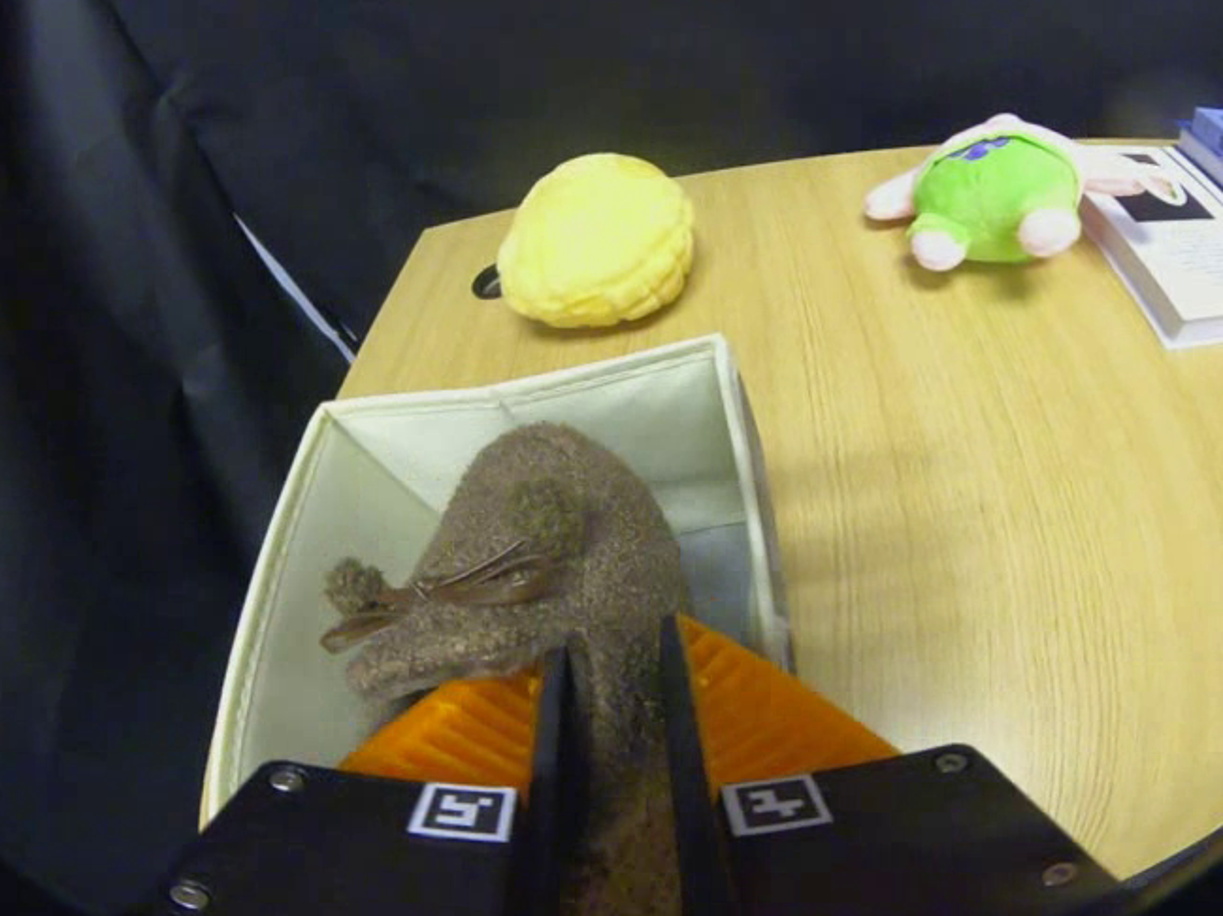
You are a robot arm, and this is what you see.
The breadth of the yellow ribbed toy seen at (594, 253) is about 0.144 meters.
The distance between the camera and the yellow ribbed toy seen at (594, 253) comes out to 0.436 meters.
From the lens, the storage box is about 0.253 meters away.
